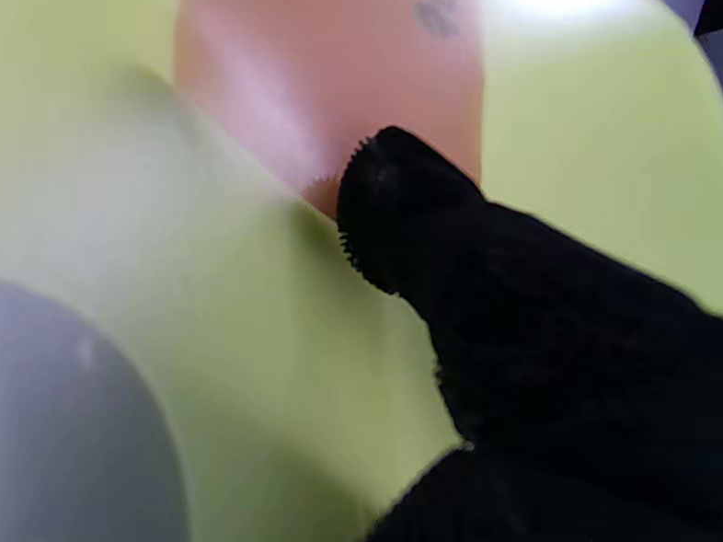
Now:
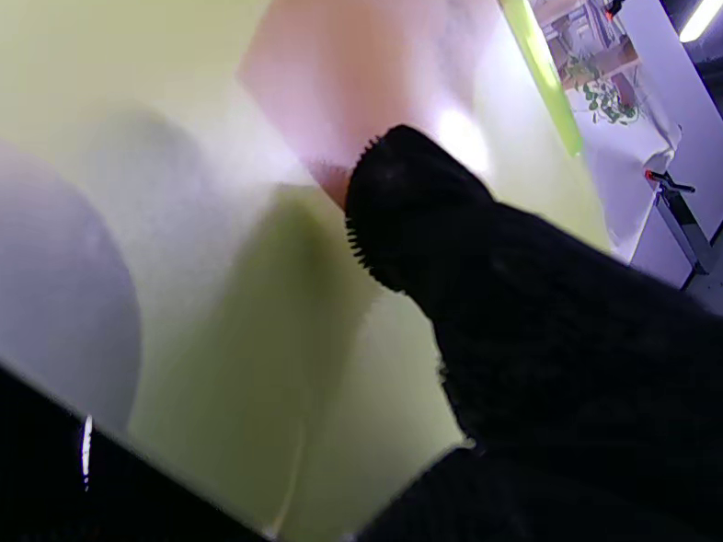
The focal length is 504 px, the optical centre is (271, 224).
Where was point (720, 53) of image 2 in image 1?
out of view
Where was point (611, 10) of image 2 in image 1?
out of view
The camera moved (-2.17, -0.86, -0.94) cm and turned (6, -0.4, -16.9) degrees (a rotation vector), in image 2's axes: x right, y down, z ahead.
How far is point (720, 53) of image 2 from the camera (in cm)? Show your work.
Same point in image 1: out of view, so can't triangulate
Depth ≈ 304.8 cm
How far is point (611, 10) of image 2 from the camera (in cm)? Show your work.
Same point in image 1: out of view, so can't triangulate
Depth ≈ 111.7 cm
